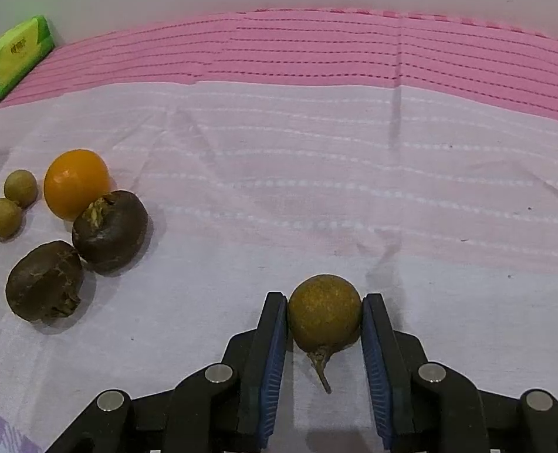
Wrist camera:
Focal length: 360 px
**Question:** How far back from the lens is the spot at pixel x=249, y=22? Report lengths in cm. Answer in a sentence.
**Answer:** The image puts the spot at pixel x=249, y=22 at a depth of 30.5 cm.

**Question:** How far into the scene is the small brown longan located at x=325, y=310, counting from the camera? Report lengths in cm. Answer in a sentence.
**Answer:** In camera coordinates, the small brown longan located at x=325, y=310 has a depth of 10.9 cm.

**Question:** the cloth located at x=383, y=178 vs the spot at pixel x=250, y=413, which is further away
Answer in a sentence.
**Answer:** Between the cloth located at x=383, y=178 and the spot at pixel x=250, y=413, the one lying at greater depth is the cloth located at x=383, y=178.

